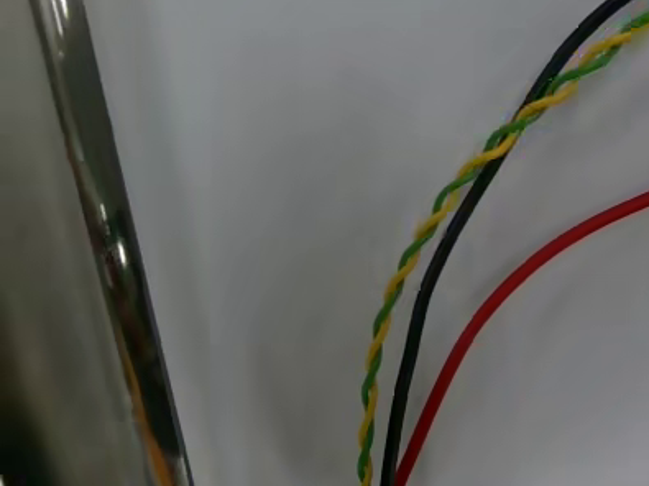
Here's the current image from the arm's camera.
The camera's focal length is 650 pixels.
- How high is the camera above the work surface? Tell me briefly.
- The camera is 9.3 centimetres above the work surface.
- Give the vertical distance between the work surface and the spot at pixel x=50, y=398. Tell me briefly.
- Measured up from the work surface, the spot at pixel x=50, y=398 is at 1.9 centimetres.
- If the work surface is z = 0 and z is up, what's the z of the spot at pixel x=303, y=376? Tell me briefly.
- Relative to the work surface, the height of the spot at pixel x=303, y=376 is 0.0 centimetres.
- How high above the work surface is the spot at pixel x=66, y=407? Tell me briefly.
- Relative to the work surface, the height of the spot at pixel x=66, y=407 is 1.7 centimetres.
